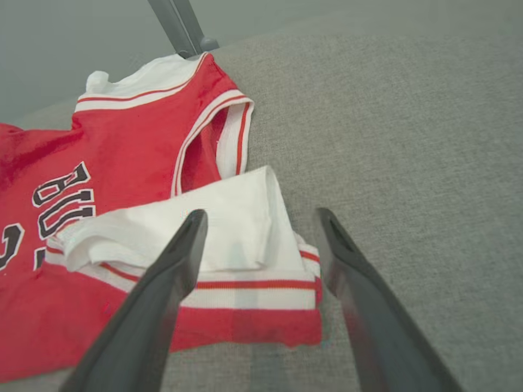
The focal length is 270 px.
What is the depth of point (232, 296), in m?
0.129
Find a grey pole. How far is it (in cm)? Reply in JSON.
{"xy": [179, 24], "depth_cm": 56.2}
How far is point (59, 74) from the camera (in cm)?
61.7
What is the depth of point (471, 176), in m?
0.153
